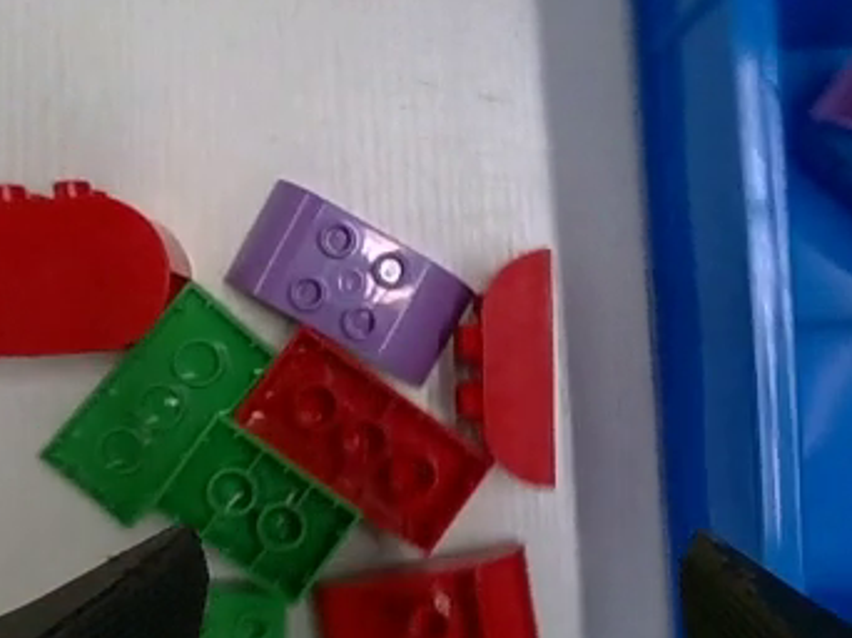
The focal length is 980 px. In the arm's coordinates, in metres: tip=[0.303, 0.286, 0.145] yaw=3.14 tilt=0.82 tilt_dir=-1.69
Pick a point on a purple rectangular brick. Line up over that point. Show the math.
Purple rectangular brick: at (315, 260)
Spot straight below the gripper: (402, 473)
Gap right in the picture ≈ -0.022 m
Gap up in the picture ≈ 0.056 m
Picture right, in the arm's axes = (cos(yaw), sin(yaw)) = (cos(3.14), sin(3.14)) = (-1.000, 0.002)
Picture up, in the arm's axes = (-sin(yaw), cos(yaw)) = (-0.002, -1.000)
Move = gap right · picture right + gap up · picture up = -0.022 · (-1.000, 0.002) + 0.056 · (-0.002, -1.000) = (0.022, -0.056) m
New position = tip + move = (0.303, 0.286) + (0.022, -0.056) = (0.325, 0.230) m
Distance to move = √(0.022² + (-0.056)²) = 0.060 m
Already lined up (within 0.02 m)? 0.060 ≥ 0.02, so no
